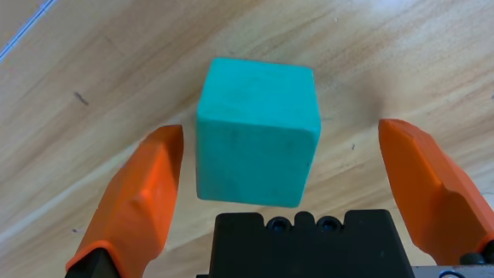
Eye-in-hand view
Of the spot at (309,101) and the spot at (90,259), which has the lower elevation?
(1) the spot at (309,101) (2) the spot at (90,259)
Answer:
1
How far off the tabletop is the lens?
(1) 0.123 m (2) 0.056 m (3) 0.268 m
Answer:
1
